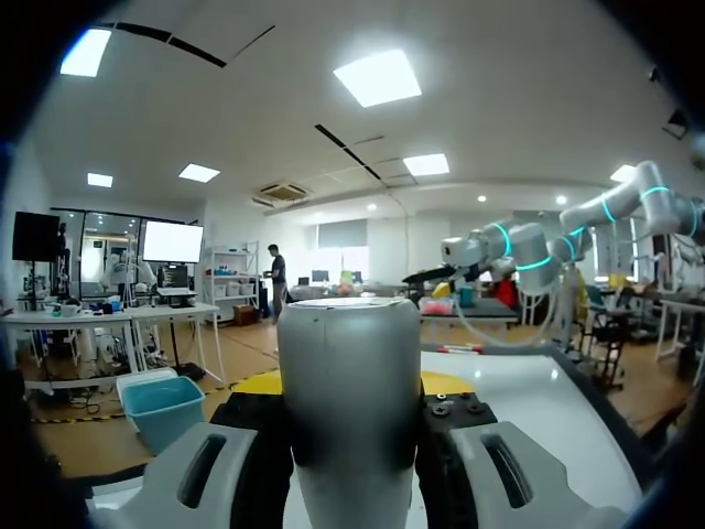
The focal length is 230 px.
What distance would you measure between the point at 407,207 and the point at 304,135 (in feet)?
9.600

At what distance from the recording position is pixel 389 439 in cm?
6.6

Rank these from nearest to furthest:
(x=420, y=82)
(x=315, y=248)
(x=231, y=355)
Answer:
(x=420, y=82), (x=231, y=355), (x=315, y=248)

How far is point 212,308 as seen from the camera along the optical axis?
1664mm

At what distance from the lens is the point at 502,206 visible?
412.0 cm

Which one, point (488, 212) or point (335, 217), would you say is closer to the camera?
point (488, 212)

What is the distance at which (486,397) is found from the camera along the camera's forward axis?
0.386 meters

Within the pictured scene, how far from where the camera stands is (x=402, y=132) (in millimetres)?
2338

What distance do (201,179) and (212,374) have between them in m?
3.052

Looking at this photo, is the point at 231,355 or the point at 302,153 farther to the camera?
the point at 302,153

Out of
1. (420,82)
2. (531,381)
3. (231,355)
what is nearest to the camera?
(531,381)

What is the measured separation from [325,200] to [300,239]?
1.675m

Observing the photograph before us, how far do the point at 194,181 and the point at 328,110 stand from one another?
2722 millimetres

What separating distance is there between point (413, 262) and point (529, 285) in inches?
173.86

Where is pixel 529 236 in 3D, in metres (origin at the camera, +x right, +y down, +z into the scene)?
(0.411, -0.087, 0.446)

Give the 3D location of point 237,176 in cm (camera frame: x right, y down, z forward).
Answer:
(-197.7, -157.2, 323.4)

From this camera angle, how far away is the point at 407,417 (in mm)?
69

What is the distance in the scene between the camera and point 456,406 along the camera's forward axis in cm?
6.7

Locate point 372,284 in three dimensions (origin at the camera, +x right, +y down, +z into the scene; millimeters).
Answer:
(329, 270, 5113)

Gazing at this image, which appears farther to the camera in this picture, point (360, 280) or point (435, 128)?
point (360, 280)

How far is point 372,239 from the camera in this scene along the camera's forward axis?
5156mm

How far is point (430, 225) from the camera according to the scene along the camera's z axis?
469.8cm

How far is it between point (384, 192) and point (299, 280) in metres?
3.073
